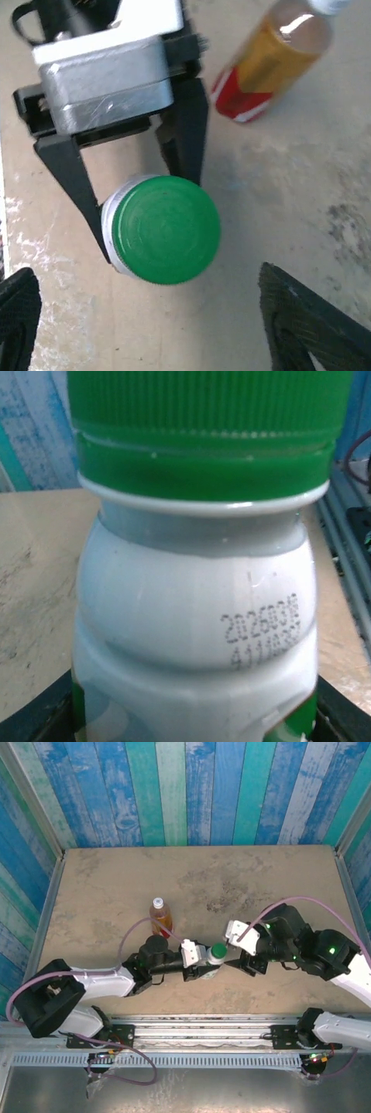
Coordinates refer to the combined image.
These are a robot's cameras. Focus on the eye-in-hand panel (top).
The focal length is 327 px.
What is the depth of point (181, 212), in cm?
11.5
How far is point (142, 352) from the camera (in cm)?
31.8
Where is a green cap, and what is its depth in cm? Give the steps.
Location: (164, 228)
Edges: (161, 176), (161, 284)
Size in pixels = 284 − 176 = 108 px
Physical size ≈ 3.8 cm
Distance = focal length × physical size ÷ size in pixels = 327 × 3.8 ÷ 108 = 11.5 cm
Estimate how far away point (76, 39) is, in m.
0.105
